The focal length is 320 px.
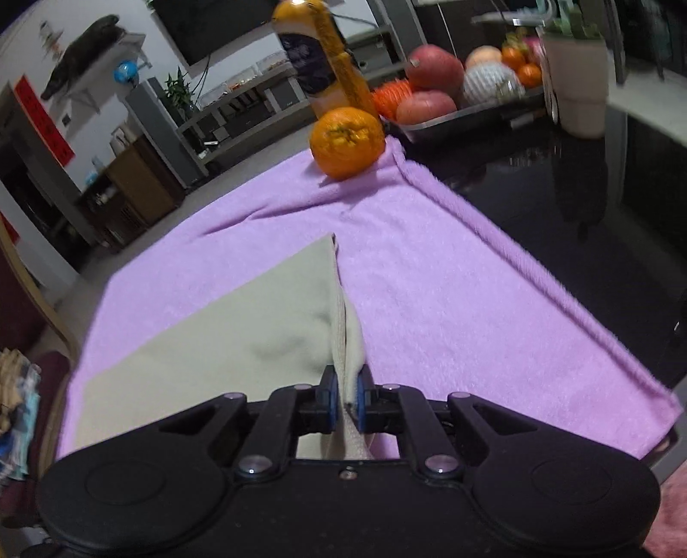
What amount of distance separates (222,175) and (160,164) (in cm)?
50.9

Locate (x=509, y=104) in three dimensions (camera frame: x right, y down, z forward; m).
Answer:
(0.214, -0.260, 0.334)

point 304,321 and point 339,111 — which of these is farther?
point 339,111

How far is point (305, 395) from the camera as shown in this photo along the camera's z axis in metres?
0.10

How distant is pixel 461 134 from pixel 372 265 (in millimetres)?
239

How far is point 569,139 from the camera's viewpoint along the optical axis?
295 millimetres

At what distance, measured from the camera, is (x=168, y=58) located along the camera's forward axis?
5.001 ft

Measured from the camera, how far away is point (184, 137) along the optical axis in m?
1.84

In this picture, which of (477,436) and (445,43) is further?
(445,43)

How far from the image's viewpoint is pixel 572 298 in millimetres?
179

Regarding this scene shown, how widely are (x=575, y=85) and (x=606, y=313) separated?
288mm

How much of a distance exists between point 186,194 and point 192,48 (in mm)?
1146

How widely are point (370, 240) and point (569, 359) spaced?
20.5 centimetres

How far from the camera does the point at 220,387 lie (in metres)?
0.23

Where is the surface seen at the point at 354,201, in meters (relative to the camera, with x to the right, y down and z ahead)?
(0.005, -0.111, 0.357)

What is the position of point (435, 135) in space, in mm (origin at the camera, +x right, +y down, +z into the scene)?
(108, -206, 360)

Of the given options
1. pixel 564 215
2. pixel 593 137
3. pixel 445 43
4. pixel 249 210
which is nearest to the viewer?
pixel 564 215

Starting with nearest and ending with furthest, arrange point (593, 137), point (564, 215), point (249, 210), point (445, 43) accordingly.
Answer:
point (564, 215), point (593, 137), point (249, 210), point (445, 43)

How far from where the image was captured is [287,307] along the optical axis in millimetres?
276

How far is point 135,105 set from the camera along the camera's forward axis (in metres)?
1.56

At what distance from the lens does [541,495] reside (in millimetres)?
42

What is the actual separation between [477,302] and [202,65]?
8.113ft

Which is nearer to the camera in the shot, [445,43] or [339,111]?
[339,111]
